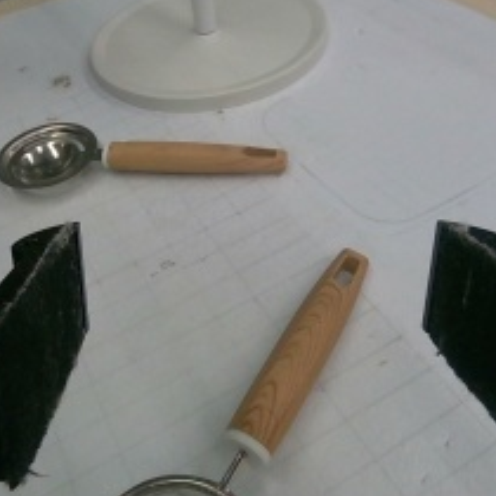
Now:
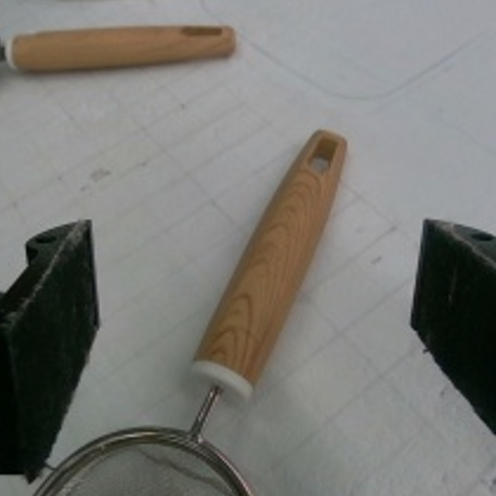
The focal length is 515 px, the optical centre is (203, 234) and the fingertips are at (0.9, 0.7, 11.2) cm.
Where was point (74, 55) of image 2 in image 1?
[155, 163]
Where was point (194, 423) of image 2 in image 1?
[223, 478]
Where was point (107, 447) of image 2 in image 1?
[156, 487]
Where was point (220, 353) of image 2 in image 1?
[248, 425]
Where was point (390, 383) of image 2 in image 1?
[382, 467]
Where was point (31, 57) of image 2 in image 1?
[122, 160]
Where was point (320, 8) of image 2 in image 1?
[360, 137]
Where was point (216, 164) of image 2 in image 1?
[261, 266]
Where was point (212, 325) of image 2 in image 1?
[244, 402]
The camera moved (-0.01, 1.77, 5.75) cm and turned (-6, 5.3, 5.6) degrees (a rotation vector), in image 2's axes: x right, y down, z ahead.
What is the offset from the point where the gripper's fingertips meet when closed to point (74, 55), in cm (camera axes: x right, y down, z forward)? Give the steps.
Same point in image 1: (155, 163)
Lens distortion: small
Without the rotation = (155, 163) rotated by (6, -5.3, -5.6) degrees = (95, 113)
Parallax in y = 113 − 55 = 58 px
Pixels from centre = 113 − 234 = -121 px
Depth = (focal length × move down − pixels from centre × move ahead) / parallax = (515 × 1.77 − (-121) × 5.75) / 58 = (911.55 − (-695.75)) / 58 = 1607.3 / 58 = 27.7 cm
Right of the camera = (x − centre x) × depth / focal length = (74 − 203) × 27.7 / 515 = -6.9 cm
Down from the camera = (y − centre y) × depth / focal length = (55 − 234) × 27.7 / 515 = -9.6 cm
Offset = (right, down, depth) − fingertips = (-6.9, -9.6, 27.7) − (0.9, 0.7, 11.2) = (-7.8, -10.3, 16.5) cm
Between the fingers? no
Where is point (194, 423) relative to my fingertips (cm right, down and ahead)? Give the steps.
Same point in image 1: (223, 478)
Lens distortion: small
Without the rotation = (223, 478) rotated by (6, -5.3, -5.6) degrees = (196, 414)
Parallax in y = 414 − 423 = -9 px, too small to triangulate
Depth by eye ≈ 16.0 cm
Right of the camera = (x − centre x) × depth / focal length = (194 − 203) × 16.0 / 515 = -0.3 cm
Down from the camera = (y − centre y) × depth / focal length = (423 − 234) × 16.0 / 515 = 5.9 cm
Offset = (right, down, depth) − fingertips = (-0.3, 5.9, 16.0) − (0.9, 0.7, 11.2) = (-1.2, 5.2, 4.8) cm
Between the fingers? no
